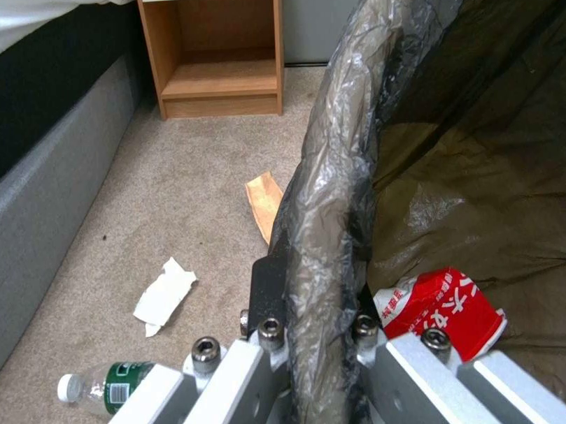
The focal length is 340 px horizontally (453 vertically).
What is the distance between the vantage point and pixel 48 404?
481 mm

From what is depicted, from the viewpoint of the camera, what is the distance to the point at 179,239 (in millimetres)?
680

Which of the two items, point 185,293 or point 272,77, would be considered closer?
point 185,293

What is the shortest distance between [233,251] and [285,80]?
0.585m

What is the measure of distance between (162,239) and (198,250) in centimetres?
8.4

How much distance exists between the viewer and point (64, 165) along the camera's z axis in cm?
65.8

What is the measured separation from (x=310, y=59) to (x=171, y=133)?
0.532 m

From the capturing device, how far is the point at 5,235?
52.6 centimetres

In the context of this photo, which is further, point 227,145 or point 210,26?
point 210,26

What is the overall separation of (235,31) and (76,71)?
21.17 inches

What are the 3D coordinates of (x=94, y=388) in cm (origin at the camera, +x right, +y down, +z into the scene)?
(-26.7, 18.7, 46.9)

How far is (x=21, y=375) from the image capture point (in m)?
0.511

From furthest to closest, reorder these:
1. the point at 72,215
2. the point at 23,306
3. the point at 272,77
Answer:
the point at 272,77
the point at 72,215
the point at 23,306

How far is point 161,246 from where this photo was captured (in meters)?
0.672

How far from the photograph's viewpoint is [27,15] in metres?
0.586

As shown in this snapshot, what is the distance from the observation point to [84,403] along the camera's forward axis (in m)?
0.469

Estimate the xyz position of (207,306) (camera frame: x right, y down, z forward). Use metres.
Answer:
(-0.130, 0.122, 0.578)

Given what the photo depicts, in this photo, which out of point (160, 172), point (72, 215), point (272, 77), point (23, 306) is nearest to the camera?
point (23, 306)

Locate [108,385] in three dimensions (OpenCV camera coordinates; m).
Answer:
(-0.239, 0.179, 0.456)

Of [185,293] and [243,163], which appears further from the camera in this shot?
[243,163]

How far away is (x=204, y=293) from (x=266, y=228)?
0.151 m

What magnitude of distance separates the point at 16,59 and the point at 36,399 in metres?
0.428

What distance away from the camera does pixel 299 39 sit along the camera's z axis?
45.91 inches
